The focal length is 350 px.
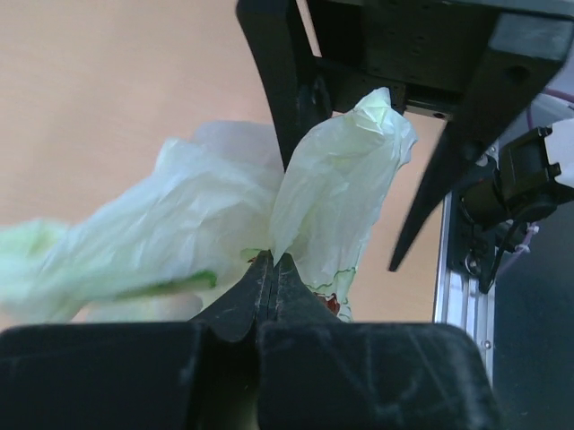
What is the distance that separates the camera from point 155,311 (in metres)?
0.315

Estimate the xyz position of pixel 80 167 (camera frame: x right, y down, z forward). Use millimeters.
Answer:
(-207, -52, 344)

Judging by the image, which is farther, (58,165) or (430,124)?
(430,124)

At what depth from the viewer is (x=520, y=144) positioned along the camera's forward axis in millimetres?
387

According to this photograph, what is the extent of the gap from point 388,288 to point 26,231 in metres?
0.375

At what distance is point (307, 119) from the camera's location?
0.532 feet

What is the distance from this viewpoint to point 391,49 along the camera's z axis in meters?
0.136

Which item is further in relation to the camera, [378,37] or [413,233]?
[413,233]

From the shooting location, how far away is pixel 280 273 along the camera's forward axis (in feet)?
0.376

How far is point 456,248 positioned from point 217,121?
0.344 m

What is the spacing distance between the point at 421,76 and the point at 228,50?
1.194 ft

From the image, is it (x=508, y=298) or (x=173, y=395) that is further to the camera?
(x=508, y=298)

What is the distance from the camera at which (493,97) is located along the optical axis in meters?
0.112

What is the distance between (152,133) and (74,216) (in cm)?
11.8

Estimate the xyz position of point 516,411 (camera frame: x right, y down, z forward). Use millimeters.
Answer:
(274, 232, 420)

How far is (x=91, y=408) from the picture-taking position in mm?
30

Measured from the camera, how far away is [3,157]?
324 mm

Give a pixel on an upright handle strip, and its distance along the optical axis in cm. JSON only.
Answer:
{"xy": [345, 179], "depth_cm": 13.1}
